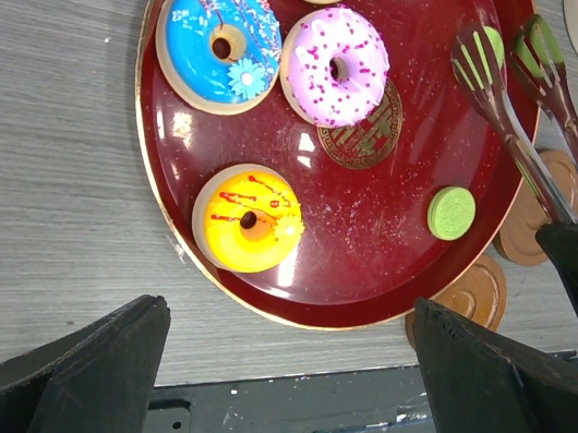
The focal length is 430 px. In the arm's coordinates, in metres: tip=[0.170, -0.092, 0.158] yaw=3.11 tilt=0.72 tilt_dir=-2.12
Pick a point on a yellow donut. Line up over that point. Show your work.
Yellow donut: at (247, 212)
Spot straight below the gripper: (210, 235)
Offset right in the picture ≈ 0.023 m
Offset up in the picture ≈ 0.012 m
Picture right, in the arm's axes = (cos(yaw), sin(yaw)) = (cos(3.11), sin(3.11)) = (-1.000, 0.032)
Picture up, in the arm's axes = (-sin(yaw), cos(yaw)) = (-0.032, -1.000)
Move = offset right × picture right + offset up × picture up = 0.023 × (-1.000, 0.032) + 0.012 × (-0.032, -1.000) = (-0.023, -0.011) m
New position = tip + move = (0.170, -0.092) + (-0.023, -0.011) = (0.147, -0.103) m
Length of the move = √((-0.023)² + (-0.011)²) = 0.025 m
Lined up before moving (within 0.02 m)? 0.025 ≥ 0.02, so no
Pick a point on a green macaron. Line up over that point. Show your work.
Green macaron: at (453, 206)
Spot straight below the gripper: (210, 235)
Offset right in the picture ≈ 0.202 m
Offset up in the picture ≈ 0.001 m
Picture right, in the arm's axes = (cos(yaw), sin(yaw)) = (cos(3.11), sin(3.11)) = (-1.000, 0.032)
Picture up, in the arm's axes = (-sin(yaw), cos(yaw)) = (-0.032, -1.000)
Move = offset right × picture right + offset up × picture up = 0.202 × (-1.000, 0.032) + 0.001 × (-0.032, -1.000) = (-0.202, 0.005) m
New position = tip + move = (0.170, -0.092) + (-0.202, 0.005) = (-0.032, -0.087) m
Length of the move = √((-0.202)² + 0.005²) = 0.202 m
Lined up before moving (within 0.02 m)? 0.202 ≥ 0.02, so no
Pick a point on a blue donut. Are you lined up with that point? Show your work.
Blue donut: at (201, 13)
Spot straight below the gripper: (210, 235)
Offset right in the picture ≈ -0.001 m
Offset up in the picture ≈ 0.116 m
Picture right, in the arm's axes = (cos(yaw), sin(yaw)) = (cos(3.11), sin(3.11)) = (-1.000, 0.032)
Picture up, in the arm's axes = (-sin(yaw), cos(yaw)) = (-0.032, -1.000)
Move = offset right × picture right + offset up × picture up = -0.001 × (-1.000, 0.032) + 0.116 × (-0.032, -1.000) = (-0.003, -0.116) m
New position = tip + move = (0.170, -0.092) + (-0.003, -0.116) = (0.167, -0.208) m
Length of the move = √((-0.003)² + (-0.116)²) = 0.116 m
Lined up (within 0.02 m)? 0.116 ≥ 0.02, so no
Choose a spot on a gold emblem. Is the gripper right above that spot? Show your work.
Gold emblem: at (360, 146)
Spot straight below the gripper: (210, 235)
Offset right in the picture ≈ 0.116 m
Offset up in the picture ≈ 0.049 m
Picture right, in the arm's axes = (cos(yaw), sin(yaw)) = (cos(3.11), sin(3.11)) = (-1.000, 0.032)
Picture up, in the arm's axes = (-sin(yaw), cos(yaw)) = (-0.032, -1.000)
Move = offset right × picture right + offset up × picture up = 0.116 × (-1.000, 0.032) + 0.049 × (-0.032, -1.000) = (-0.118, -0.045) m
New position = tip + move = (0.170, -0.092) + (-0.118, -0.045) = (0.052, -0.137) m
Length of the move = √((-0.118)² + (-0.045)²) = 0.126 m
Lined up (within 0.02 m)? 0.126 ≥ 0.02, so no
